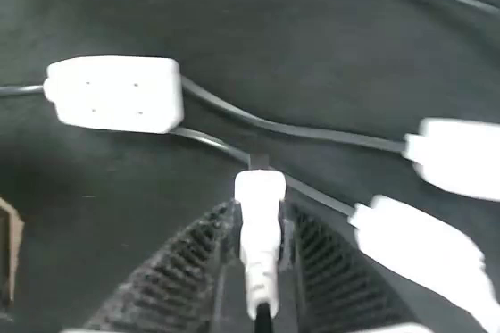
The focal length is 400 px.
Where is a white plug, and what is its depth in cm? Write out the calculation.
Position in the image: (259, 196)
Endpoints: (260, 170), (260, 303)
Size in the image = 303 - 170 = 133 px
True size: about 4.3 cm
Depth = focal length * true size / size in the image = 400 * 4.3 / 133 = 12.9 cm
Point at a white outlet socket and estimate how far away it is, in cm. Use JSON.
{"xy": [114, 94], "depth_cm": 17.6}
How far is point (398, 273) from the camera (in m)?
0.205
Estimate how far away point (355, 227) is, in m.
0.210
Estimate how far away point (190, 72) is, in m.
0.189
